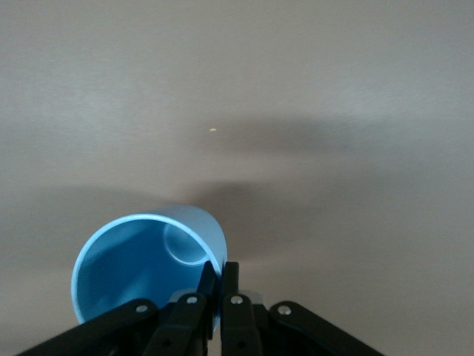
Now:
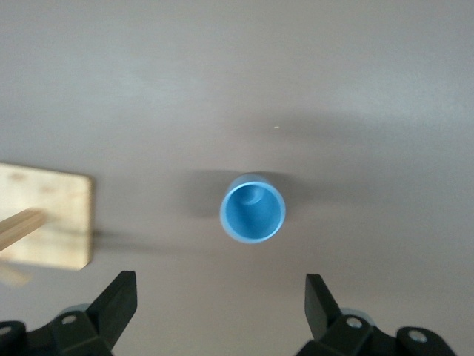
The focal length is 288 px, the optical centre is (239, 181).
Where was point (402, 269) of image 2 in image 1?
[431, 336]
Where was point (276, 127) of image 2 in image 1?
[216, 129]
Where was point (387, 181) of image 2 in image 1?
[402, 205]
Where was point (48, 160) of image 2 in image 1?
out of view
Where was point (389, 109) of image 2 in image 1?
[399, 90]
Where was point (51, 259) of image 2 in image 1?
out of view
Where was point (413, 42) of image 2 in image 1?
out of view
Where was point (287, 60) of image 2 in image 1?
[225, 12]
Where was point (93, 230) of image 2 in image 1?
out of view
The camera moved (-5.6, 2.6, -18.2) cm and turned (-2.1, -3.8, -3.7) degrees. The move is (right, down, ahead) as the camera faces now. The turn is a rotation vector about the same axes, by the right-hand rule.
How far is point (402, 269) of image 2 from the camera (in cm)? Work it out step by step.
Same point in image 1: (431, 336)
Lens distortion: small
Without the rotation = (431, 336) rotated by (2.1, 3.8, 3.7) degrees = (445, 342)
Disparity in y = 342 - 269 = 73 px
Pixels from centre = 342 - 181 = 161 px
Depth = (focal length × move down - pixels from centre × move ahead) / disparity = (288 × 2.6 - 161 × (-18.2)) / 73 = (748.8 - (-2930.2)) / 73 = 3679 / 73 = 50.4 cm
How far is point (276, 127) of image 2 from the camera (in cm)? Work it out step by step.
Same point in image 1: (216, 129)
Lens distortion: small
Without the rotation = (216, 129) rotated by (2.1, 3.8, 3.7) degrees = (239, 117)
Disparity in x = 239 - 276 = -37 px
Pixels from centre = 239 - 239 = 0 px
Depth = (focal length × move right - pixels from centre × move ahead) / disparity = (288 × (-5.6) - 0 × (-18.2)) / (-37) = (-1612.8 - 0) / (-37) = -1612.8 / (-37) = 43.6 cm
